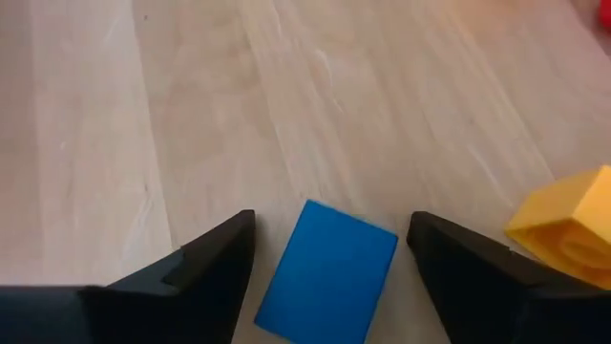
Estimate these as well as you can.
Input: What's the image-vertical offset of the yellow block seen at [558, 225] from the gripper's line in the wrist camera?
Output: Jog 15 mm up.
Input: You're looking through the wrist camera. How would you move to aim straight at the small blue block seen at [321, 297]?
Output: Approximately 6 mm left and 5 mm down.
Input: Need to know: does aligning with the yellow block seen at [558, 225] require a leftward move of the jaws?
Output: no
